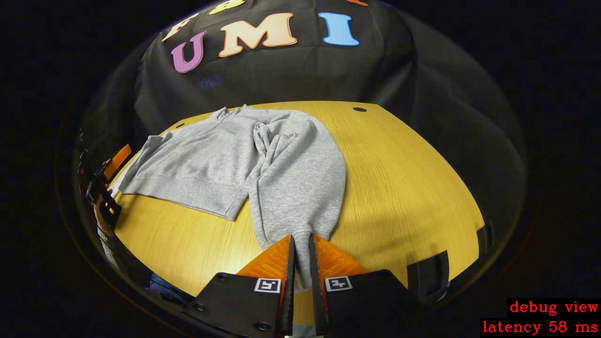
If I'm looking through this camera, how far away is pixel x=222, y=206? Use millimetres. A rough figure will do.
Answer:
200
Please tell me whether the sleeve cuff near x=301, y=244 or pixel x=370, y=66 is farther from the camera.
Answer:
pixel x=370, y=66
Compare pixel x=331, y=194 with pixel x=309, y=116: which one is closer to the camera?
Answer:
pixel x=331, y=194
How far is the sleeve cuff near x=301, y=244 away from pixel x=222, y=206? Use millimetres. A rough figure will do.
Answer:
140
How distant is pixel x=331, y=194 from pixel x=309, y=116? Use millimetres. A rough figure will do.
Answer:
295
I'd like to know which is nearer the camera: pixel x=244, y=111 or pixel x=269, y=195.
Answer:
pixel x=269, y=195
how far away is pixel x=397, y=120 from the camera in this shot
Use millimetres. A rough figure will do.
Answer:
428
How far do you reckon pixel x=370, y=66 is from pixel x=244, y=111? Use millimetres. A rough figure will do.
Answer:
608
